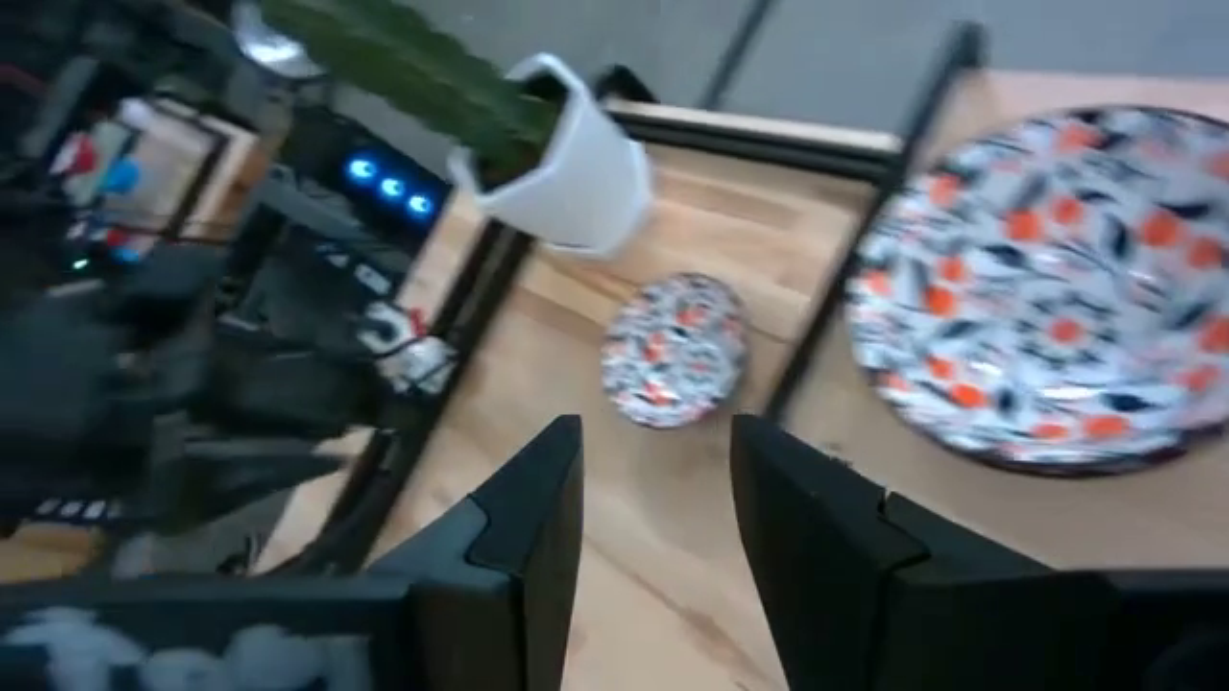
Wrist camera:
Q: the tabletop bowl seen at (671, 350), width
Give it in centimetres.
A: 11.2
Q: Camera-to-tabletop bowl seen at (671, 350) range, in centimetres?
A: 51.5
